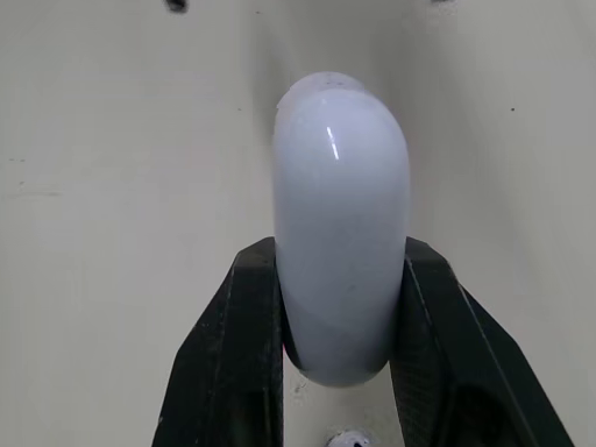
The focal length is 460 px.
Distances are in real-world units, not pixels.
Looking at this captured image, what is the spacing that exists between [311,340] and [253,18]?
19.3 centimetres

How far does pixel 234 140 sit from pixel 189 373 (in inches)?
6.06

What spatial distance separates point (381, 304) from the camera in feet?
0.234

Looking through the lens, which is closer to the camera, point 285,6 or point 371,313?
point 371,313

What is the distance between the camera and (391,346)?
0.252 feet

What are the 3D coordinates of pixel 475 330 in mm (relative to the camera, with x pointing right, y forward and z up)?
(24, 63, -15)

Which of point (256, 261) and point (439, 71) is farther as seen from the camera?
point (439, 71)

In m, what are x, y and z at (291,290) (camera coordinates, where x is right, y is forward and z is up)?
(-0.001, 0.072, -0.010)

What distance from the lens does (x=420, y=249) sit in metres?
0.078

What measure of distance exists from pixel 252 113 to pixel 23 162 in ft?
0.336

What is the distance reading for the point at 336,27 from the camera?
224mm

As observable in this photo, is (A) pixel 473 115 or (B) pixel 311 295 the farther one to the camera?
(A) pixel 473 115

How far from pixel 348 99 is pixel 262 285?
31 mm

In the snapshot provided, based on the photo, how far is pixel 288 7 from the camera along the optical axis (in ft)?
0.739

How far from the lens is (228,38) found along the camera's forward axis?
21.8 centimetres

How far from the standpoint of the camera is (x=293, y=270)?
0.232 feet

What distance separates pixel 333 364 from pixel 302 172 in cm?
3.2

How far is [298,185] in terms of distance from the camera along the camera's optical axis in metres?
0.066

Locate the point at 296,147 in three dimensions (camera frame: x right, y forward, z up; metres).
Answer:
(0.000, 0.067, 0.011)

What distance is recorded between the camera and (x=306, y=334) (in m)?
0.073
